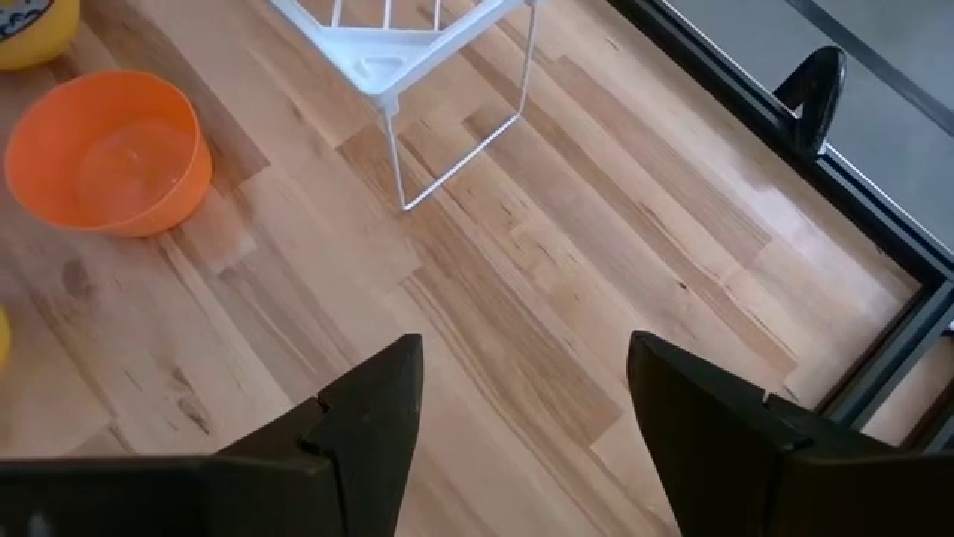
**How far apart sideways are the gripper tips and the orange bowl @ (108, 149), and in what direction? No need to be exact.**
left 12 inches

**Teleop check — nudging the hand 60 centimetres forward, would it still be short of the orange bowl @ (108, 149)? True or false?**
false

